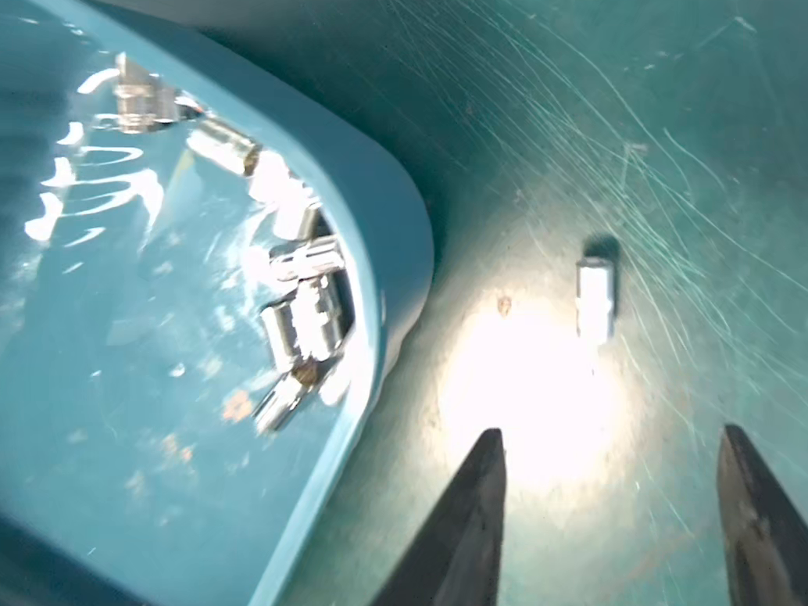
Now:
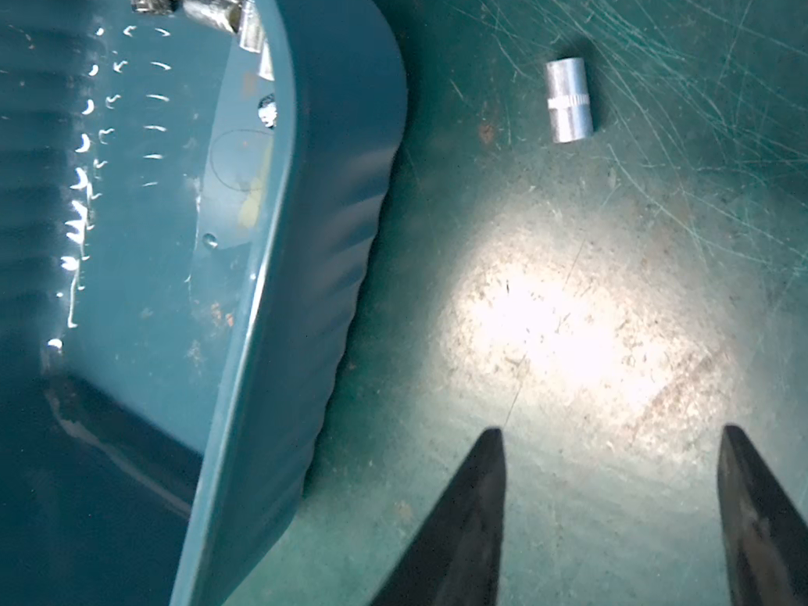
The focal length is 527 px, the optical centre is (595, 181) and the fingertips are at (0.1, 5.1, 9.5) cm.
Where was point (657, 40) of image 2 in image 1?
[680, 253]
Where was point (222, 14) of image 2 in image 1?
[236, 156]
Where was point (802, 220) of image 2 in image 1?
[784, 425]
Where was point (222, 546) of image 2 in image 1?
out of view
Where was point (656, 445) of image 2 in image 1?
[642, 597]
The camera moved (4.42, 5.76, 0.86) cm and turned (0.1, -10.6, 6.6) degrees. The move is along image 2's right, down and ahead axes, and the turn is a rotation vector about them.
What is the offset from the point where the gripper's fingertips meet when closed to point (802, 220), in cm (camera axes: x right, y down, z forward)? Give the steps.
In image 1: (784, 425)
Lens distortion: small, but non-square pixels can throw off triangulation
Depth by eye ≈ 15.6 cm
Right of the camera = (x - centre x) · depth / focal length = (802 - 595) · 15.6 / 527 = 6.1 cm
Down from the camera = (y - centre y) · depth / focal length = (220 - 181) · 15.6 / 527 = 1.2 cm
From the fingertips = (right, down, depth) - fingertips = (6.1, 1.2, 15.6) - (0.1, 5.1, 9.5) = (6.0, -3.9, 6.1) cm
Between the fingers? no
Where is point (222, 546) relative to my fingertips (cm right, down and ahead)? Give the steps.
In image 1: out of view, so can't triangulate
Depth by eye ≈ 15.5 cm
Right of the camera ≈ -11.0 cm
Down from the camera ≈ 10.1 cm
From the fingertips = (right, down, depth) - fingertips = (-11.0, 10.1, 15.5) - (0.1, 5.1, 9.5) = (-11.1, 5.0, 6.0) cm
Between the fingers? no
